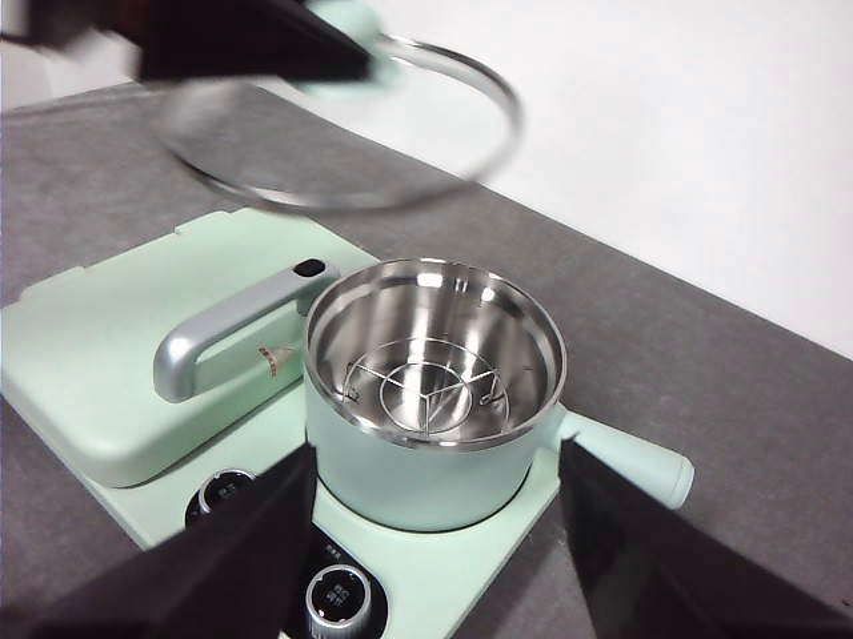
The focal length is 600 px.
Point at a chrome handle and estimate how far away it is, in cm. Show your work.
Position in the image: (237, 312)
Opposite edges: (154, 385), (311, 258)
Apparent size = √((311 − 154)² + (385 − 258)²) = 202 px
Real size ≈ 12.7 cm
Depth = focal length × real size / apparent size = 600 × 12.7 / 202 = 37.7 cm
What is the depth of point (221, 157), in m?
0.760
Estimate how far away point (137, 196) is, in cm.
67.1
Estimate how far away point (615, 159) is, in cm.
67.5
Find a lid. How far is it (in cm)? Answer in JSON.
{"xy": [344, 127], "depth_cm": 88.5}
